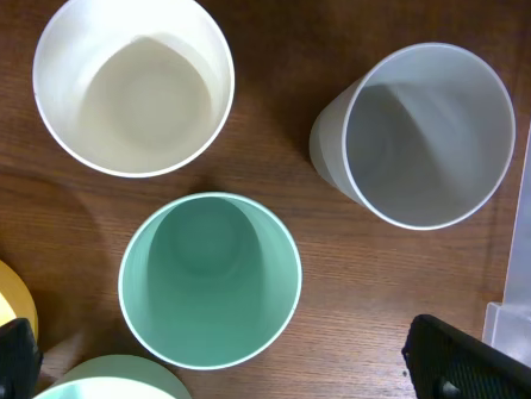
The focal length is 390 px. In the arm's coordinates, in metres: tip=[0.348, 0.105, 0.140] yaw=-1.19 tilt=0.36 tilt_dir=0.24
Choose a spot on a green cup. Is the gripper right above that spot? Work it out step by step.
Green cup: pixel (210, 275)
Going straight down, the gripper lands at: (211, 232)
Gap right in the picture ≈ -0.001 m
Gap up in the picture ≈ -0.027 m
Picture right, in the arm's axes = (cos(yaw), sin(yaw)) = (cos(-1.19), sin(-1.19)) = (0.372, -0.928)
Picture up, in the arm's axes = (-sin(yaw), cos(yaw)) = (0.928, 0.372)
Move = gap right × picture right + gap up × picture up = -0.001 × (0.372, -0.928) + (-0.027) × (0.928, 0.372) = (-0.025, -0.009) m
New position = tip + move = (0.348, 0.105) + (-0.025, -0.009) = (0.323, 0.096) m
Length of the move = √((-0.025)² + (-0.009)²) = 0.027 m
Lined up (within 0.02 m)? 0.027 ≥ 0.02, so no
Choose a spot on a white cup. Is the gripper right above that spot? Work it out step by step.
White cup: pixel (413, 135)
Going straight down, the gripper lands at: (211, 232)
Gap right in the picture ≈ 0.117 m
Gap up in the picture ≈ 0.061 m
Picture right, in the arm's axes = (cos(yaw), sin(yaw)) = (cos(-1.19), sin(-1.19)) = (0.372, -0.928)
Picture up, in the arm's axes = (-sin(yaw), cos(yaw)) = (0.928, 0.372)
Move = gap right × picture right + gap up × picture up = 0.117 × (0.372, -0.928) + 0.061 × (0.928, 0.372) = (0.100, -0.086) m
New position = tip + move = (0.348, 0.105) + (0.100, -0.086) = (0.448, 0.019) m
Length of the move = √(0.100² + (-0.086)²) = 0.132 m
Lined up (within 0.02 m)? 0.132 ≥ 0.02, so no
